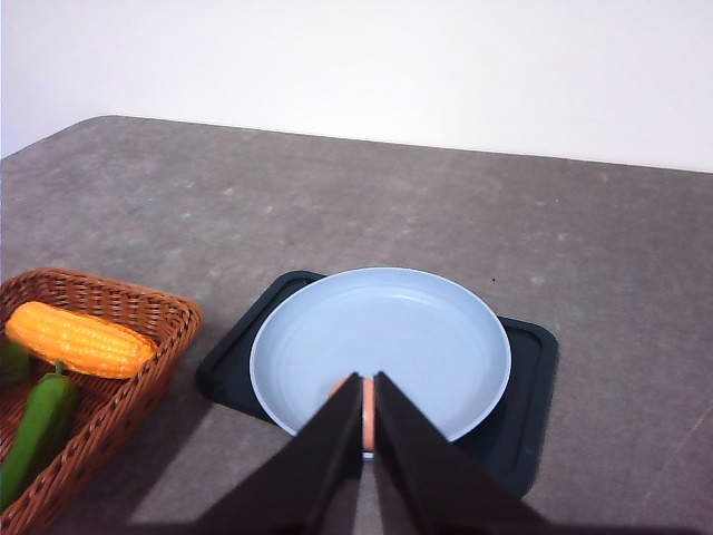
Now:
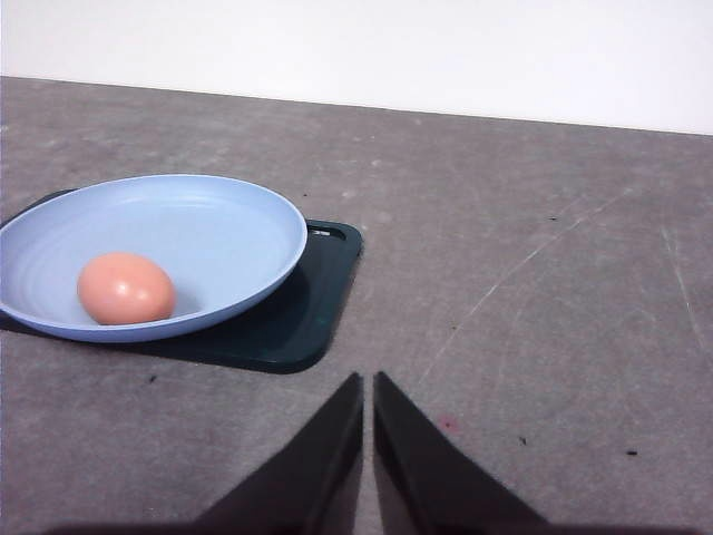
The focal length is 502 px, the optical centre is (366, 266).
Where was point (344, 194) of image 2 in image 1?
[533, 280]
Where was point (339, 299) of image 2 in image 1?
[542, 422]
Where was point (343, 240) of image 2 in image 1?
[539, 347]
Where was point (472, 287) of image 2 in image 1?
[678, 416]
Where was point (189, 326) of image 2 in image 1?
hidden
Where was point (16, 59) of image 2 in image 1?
[228, 111]
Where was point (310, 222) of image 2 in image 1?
[506, 321]
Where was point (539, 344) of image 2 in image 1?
out of view
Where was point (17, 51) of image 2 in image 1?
[229, 105]
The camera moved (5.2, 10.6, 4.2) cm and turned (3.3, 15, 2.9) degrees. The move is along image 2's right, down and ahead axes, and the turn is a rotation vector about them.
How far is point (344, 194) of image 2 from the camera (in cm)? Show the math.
Same point in image 1: (533, 280)
Lens distortion: small
Corrected for the turn = (533, 280) rotated by (-3.3, -15, -2.9) degrees = (397, 303)
Disparity in y = 303 - 194 = 109 px
Pixels from centre = 303 - 266 = 37 px
Depth = (focal length * move down - pixels from centre * move ahead) / disparity = (502 * 10.6 - 37 * 4.2) / 109 = (5321.2 - 155.4) / 109 = 5165.8 / 109 = 47.4 cm
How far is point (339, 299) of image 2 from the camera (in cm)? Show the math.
Same point in image 1: (542, 422)
Lens distortion: small
Corrected for the turn = (542, 422) rotated by (-3.3, -15, -2.9) degrees = (414, 439)
Disparity in y = 439 - 299 = 140 px
Pixels from centre = 439 - 266 = 173 px
Depth = (focal length * move down - pixels from centre * move ahead) / disparity = (502 * 10.6 - 173 * 4.2) / 140 = (5321.2 - 726.6) / 140 = 4594.6 / 140 = 32.8 cm
